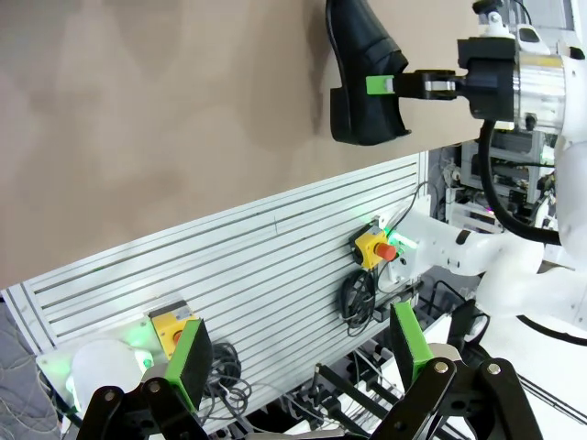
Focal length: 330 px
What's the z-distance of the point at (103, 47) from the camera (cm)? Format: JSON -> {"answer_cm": 28.1}
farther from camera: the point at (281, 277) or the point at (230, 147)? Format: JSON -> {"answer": "point at (281, 277)"}
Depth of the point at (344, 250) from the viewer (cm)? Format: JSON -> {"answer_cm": 81.3}
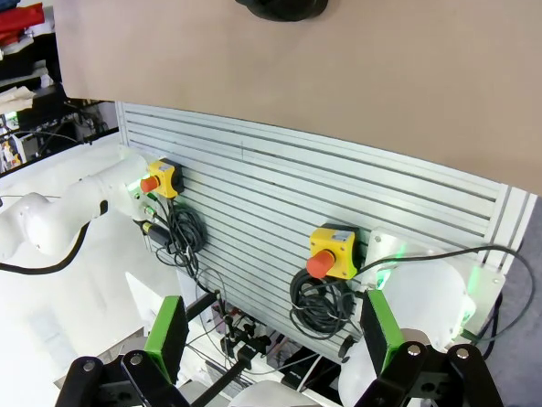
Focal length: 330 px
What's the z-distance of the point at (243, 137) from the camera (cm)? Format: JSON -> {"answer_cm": 65.2}
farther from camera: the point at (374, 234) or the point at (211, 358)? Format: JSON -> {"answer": "point at (211, 358)"}
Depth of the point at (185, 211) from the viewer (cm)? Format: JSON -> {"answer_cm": 86.9}
